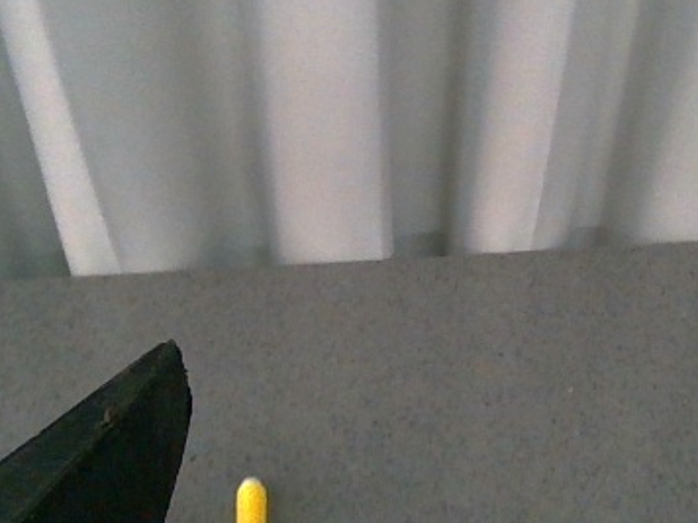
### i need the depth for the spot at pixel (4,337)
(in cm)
The spot at pixel (4,337) sits 56.7 cm from the camera.

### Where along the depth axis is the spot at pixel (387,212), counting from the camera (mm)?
Looking through the camera, the spot at pixel (387,212) is about 602 mm away.

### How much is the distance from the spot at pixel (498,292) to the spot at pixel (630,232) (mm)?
The direct distance between the spot at pixel (498,292) and the spot at pixel (630,232) works out to 153 mm.

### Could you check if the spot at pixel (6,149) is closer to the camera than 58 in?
yes

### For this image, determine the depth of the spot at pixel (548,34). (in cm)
Along the camera's viewing axis, the spot at pixel (548,34) is 50.1 cm out.

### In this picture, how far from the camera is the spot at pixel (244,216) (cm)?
The spot at pixel (244,216) has a depth from the camera of 64.9 cm.

